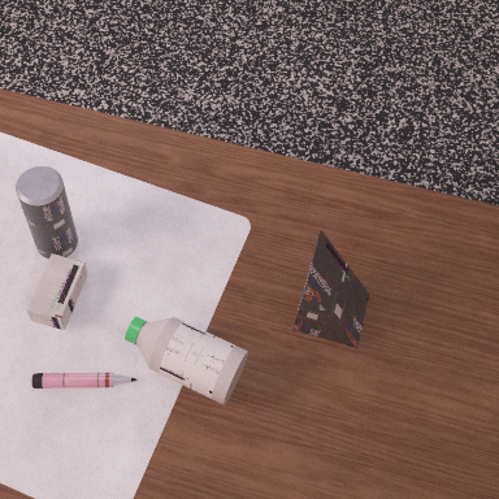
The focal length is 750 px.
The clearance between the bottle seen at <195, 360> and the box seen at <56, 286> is 3.1 inches.
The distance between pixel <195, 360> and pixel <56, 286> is 7.7 inches.
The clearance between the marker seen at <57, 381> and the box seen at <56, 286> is 2.2 inches.
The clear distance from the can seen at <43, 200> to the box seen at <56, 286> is 0.2 inches.
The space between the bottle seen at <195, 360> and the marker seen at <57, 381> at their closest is 0.8 inches.
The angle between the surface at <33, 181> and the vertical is 90 deg.
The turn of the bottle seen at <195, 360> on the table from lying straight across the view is 25 deg.
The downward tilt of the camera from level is 60 deg.
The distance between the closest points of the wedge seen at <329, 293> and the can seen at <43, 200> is 11.3 inches.
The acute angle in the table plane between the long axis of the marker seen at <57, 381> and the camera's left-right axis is 3 deg.
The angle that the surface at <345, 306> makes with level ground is 56 deg.
